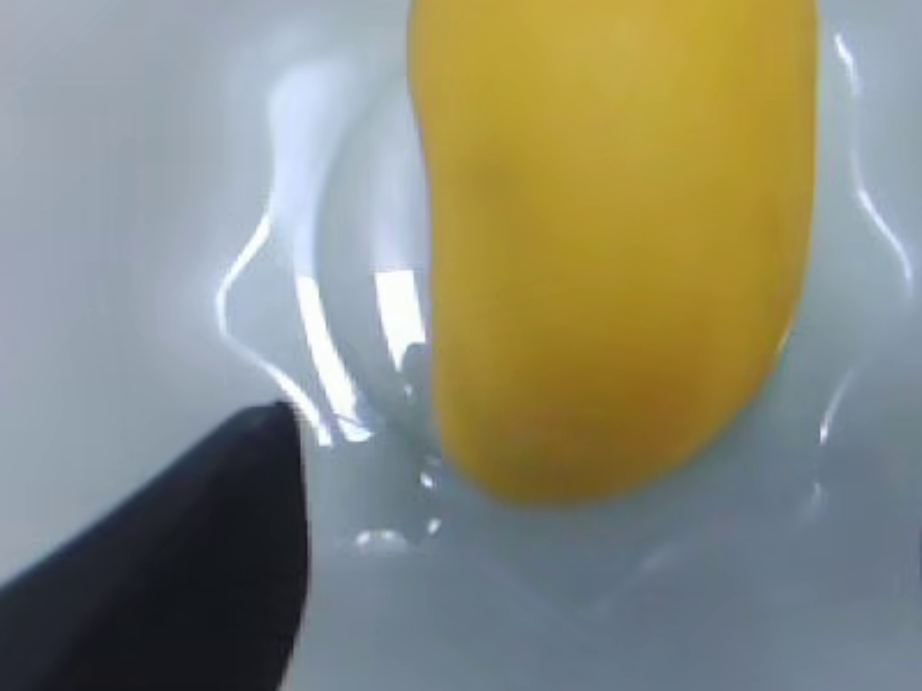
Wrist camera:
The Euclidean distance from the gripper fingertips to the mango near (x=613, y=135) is 53 mm.
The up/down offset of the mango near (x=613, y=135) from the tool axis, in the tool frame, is 27 mm up.
